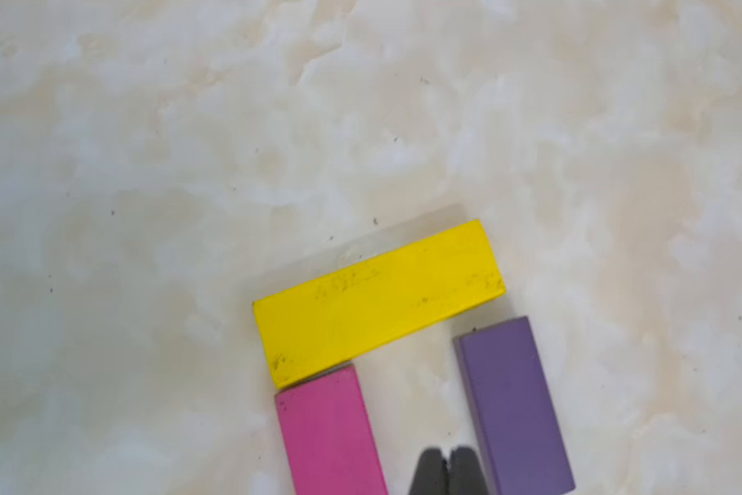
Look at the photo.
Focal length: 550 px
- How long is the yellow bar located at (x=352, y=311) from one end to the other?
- around 0.088 metres
